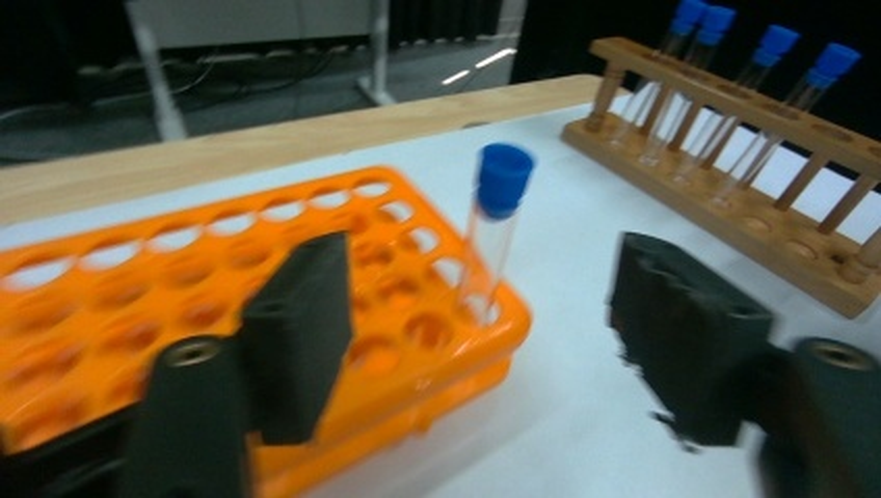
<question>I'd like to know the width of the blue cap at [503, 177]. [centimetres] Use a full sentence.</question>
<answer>The real width of the blue cap at [503, 177] is roughly 1.4 centimetres.</answer>
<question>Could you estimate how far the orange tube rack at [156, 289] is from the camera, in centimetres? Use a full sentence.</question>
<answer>In camera coordinates, the orange tube rack at [156, 289] has a depth of 16.4 centimetres.</answer>
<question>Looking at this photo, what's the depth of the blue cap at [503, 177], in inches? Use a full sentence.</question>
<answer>Measured from the camera, the blue cap at [503, 177] is 5.0 inches away.</answer>
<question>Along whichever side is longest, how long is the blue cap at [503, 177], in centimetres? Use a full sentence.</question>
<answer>The longest measurement of the blue cap at [503, 177] is around 2.1 centimetres.</answer>
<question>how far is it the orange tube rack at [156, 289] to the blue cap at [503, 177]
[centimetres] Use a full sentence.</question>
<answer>The vector from the orange tube rack at [156, 289] to the blue cap at [503, 177] has a length of 13.1 centimetres.</answer>
